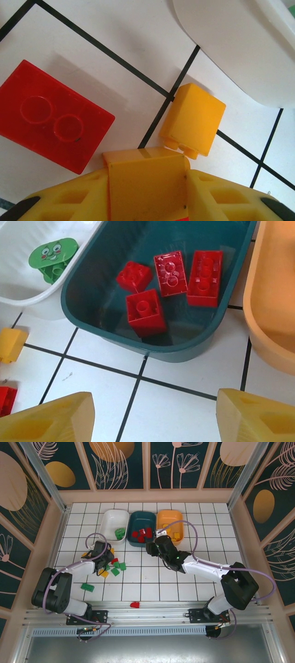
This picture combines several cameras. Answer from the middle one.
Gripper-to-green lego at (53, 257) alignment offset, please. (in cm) left 11.2cm, up 0.7cm
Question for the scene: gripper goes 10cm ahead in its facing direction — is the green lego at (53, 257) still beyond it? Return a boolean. true
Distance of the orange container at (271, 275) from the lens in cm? around 26.8cm
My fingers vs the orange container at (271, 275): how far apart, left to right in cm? right 13.4cm
